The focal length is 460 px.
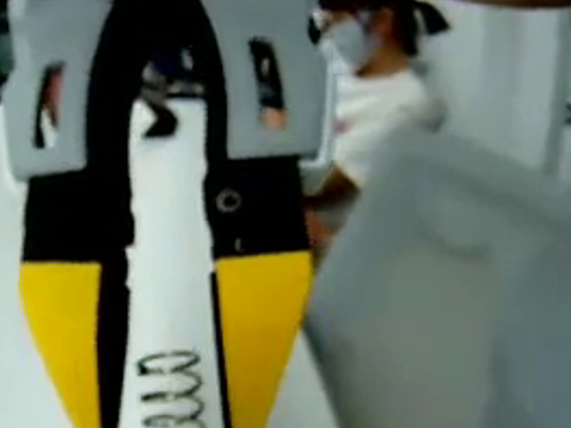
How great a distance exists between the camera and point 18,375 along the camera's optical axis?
22.7 cm

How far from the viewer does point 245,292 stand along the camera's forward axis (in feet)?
0.31

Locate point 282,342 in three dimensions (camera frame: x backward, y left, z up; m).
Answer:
(-0.094, 0.000, -0.027)

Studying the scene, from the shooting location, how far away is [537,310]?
0.667ft

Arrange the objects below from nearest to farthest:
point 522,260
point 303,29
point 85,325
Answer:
point 85,325
point 303,29
point 522,260

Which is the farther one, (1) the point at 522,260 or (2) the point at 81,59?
(1) the point at 522,260

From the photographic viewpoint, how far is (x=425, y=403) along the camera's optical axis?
0.721ft

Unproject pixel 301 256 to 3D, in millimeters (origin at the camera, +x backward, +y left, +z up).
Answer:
(-98, -3, -9)

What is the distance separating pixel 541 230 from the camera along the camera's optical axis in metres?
0.22

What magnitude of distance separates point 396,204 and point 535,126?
4.702ft

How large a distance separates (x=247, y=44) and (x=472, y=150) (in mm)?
208

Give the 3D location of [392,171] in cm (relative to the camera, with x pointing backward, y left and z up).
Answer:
(-32.2, -7.7, 3.1)

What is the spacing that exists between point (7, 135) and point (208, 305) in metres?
0.25

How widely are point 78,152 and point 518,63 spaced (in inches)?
68.02

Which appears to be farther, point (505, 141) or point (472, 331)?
point (505, 141)

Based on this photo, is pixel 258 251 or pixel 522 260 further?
pixel 522 260

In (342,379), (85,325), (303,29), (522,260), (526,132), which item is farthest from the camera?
(526,132)

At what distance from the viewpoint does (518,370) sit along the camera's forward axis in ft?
0.63

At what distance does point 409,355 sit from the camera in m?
0.24

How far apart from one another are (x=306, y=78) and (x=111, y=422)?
0.307 feet

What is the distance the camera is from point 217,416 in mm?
224

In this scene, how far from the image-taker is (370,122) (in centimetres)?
93.9

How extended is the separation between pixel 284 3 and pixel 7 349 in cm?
26.5
